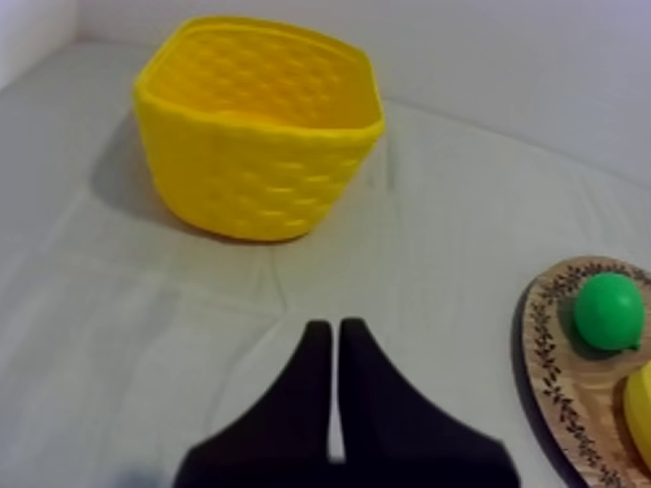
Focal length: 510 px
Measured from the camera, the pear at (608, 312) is 37.1 centimeters away.
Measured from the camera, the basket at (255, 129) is 32.2 centimeters away.
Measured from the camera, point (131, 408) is 28.1 centimeters away.
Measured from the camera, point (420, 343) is 37.4 centimeters away.
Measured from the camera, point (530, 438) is 32.2 centimeters away.
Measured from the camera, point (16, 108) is 48.7 centimeters away.
